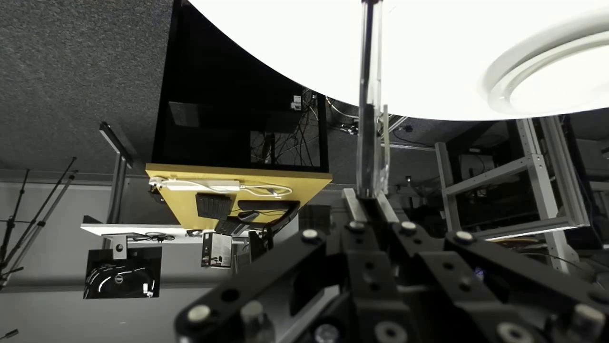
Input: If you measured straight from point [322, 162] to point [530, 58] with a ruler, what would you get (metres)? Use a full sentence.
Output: Point [322, 162] and point [530, 58] sit about 0.720 m from each other.
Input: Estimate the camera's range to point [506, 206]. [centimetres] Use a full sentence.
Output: The estimated depth of point [506, 206] from the camera is 204.2 cm.
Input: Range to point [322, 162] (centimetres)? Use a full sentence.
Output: Point [322, 162] sits 117.8 cm from the camera.
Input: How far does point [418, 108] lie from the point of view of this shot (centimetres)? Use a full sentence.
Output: From the lens, point [418, 108] is about 67.8 cm away.
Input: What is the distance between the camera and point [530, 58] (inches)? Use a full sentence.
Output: Point [530, 58] sits 21.0 in from the camera.
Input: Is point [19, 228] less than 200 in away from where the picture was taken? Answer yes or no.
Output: yes
